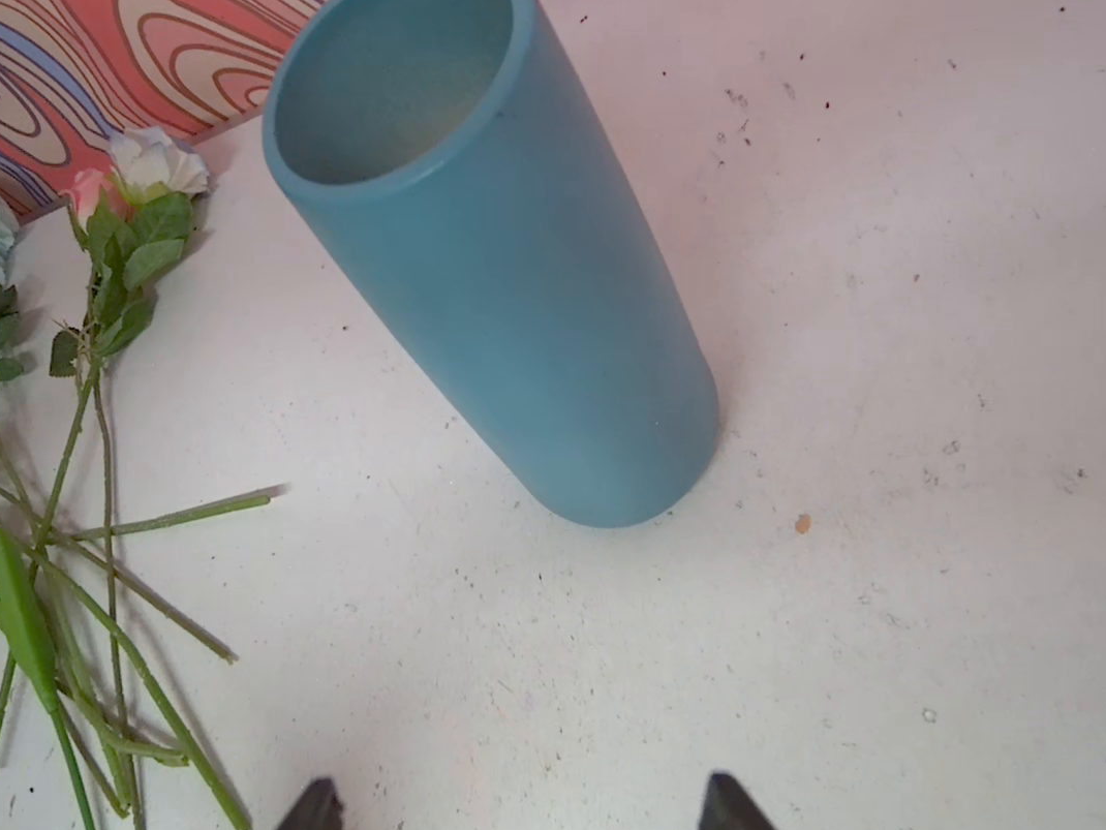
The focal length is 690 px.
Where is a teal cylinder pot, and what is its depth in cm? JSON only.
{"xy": [440, 155], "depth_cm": 14.5}
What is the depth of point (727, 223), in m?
0.36
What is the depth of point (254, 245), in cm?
51.7
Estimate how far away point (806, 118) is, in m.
0.37
